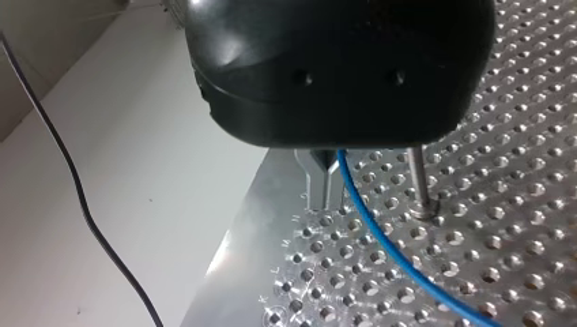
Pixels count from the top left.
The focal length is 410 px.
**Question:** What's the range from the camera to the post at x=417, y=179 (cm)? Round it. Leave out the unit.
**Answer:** 24

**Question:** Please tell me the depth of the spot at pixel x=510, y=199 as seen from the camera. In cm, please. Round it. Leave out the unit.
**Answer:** 25

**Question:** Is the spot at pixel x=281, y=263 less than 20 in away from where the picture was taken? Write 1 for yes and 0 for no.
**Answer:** 1

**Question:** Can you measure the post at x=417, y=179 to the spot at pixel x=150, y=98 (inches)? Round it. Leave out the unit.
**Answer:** 73

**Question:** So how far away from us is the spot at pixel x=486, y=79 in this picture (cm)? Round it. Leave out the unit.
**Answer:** 31

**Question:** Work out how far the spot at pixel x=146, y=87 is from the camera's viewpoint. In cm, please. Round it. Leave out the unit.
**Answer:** 199

